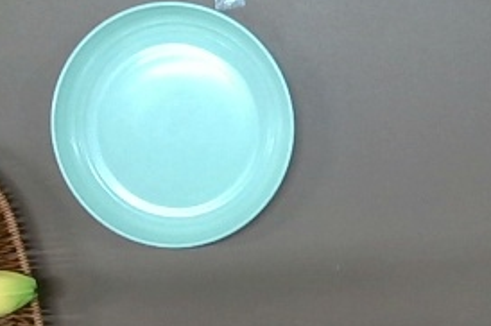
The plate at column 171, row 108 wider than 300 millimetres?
no
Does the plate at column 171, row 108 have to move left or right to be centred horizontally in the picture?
right
